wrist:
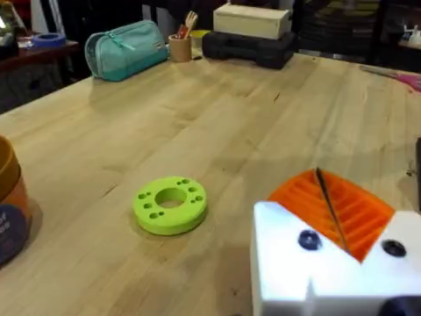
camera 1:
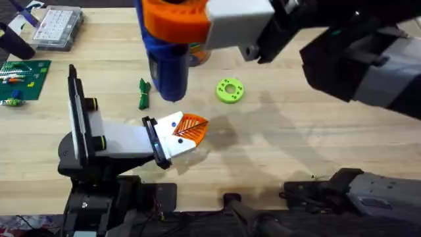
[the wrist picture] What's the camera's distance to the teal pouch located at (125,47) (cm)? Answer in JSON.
{"estimate_cm": 73.1}
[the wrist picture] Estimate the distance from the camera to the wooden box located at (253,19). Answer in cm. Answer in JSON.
{"estimate_cm": 85.9}
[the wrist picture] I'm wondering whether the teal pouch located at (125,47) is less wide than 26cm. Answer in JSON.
{"estimate": true}
